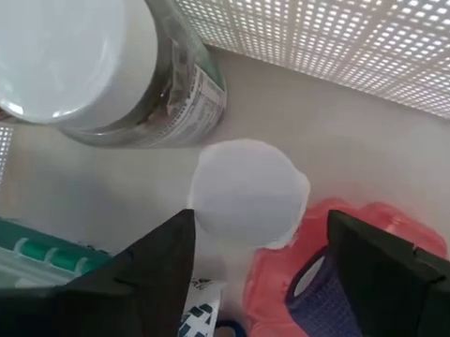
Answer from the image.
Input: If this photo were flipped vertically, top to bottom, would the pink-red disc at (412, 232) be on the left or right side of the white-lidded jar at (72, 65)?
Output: right
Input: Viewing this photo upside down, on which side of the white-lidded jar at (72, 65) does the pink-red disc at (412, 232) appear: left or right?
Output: left
